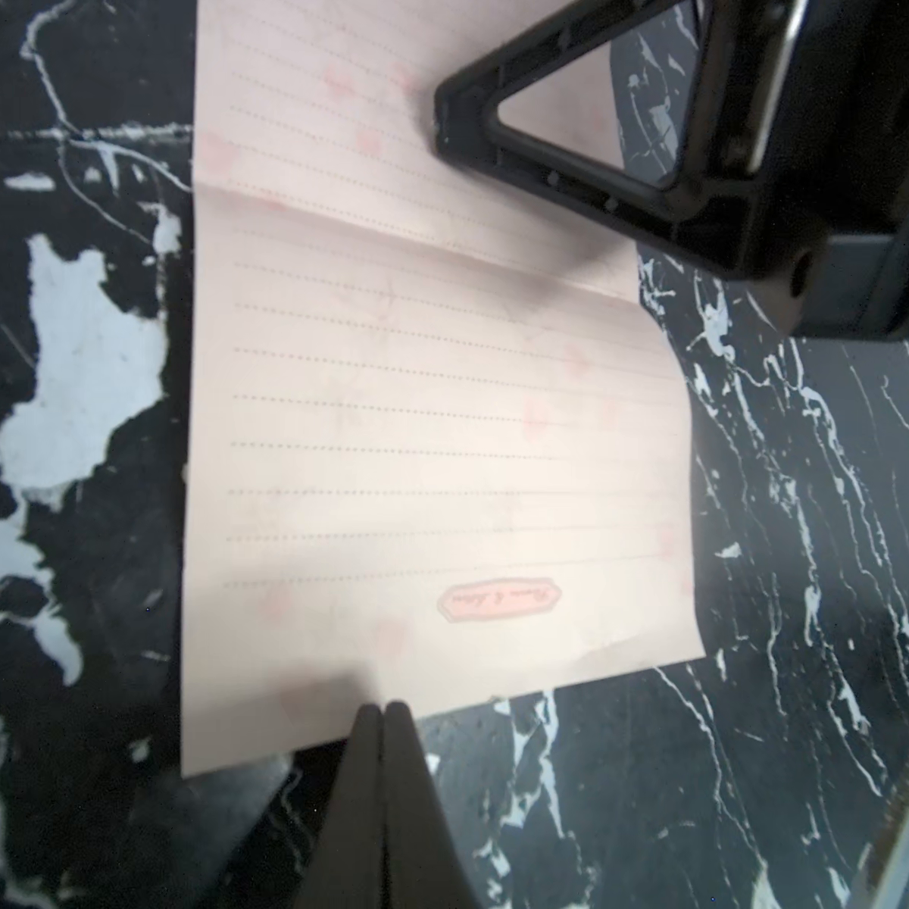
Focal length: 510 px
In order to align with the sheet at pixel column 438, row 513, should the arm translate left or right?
right
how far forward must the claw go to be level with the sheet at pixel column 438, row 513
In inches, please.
1.3
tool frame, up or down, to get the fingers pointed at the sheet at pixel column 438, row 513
up
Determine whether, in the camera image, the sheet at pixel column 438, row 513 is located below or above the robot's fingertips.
above
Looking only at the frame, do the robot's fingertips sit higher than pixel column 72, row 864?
yes
